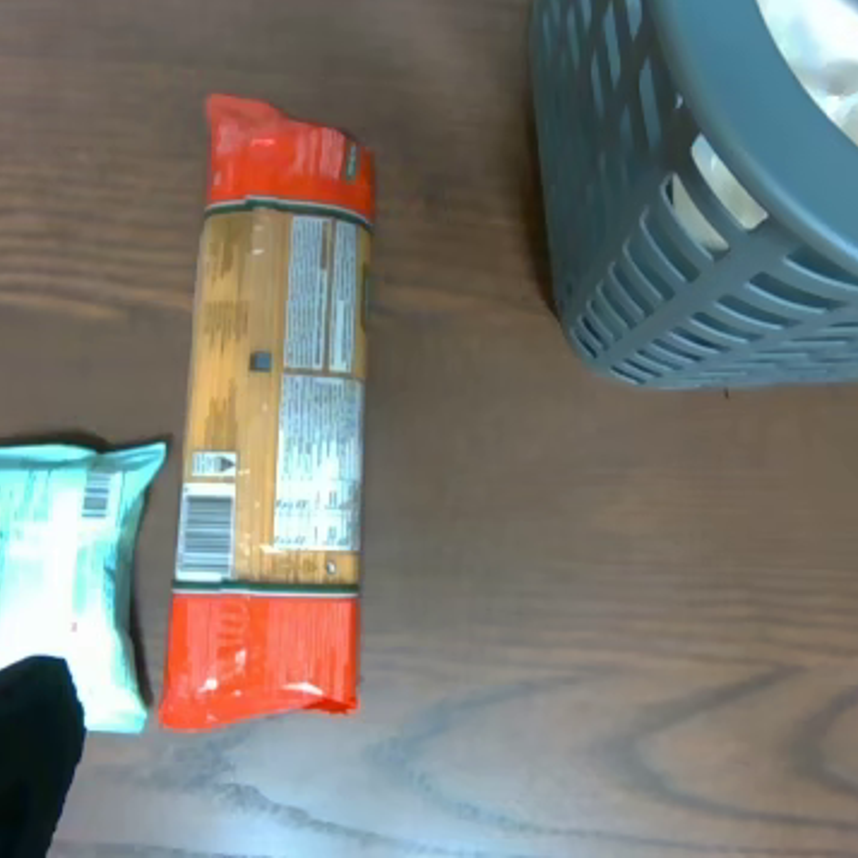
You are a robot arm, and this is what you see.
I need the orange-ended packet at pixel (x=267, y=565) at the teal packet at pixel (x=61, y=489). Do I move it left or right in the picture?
Left
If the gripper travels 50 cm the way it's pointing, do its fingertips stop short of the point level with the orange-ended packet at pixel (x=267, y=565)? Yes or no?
No
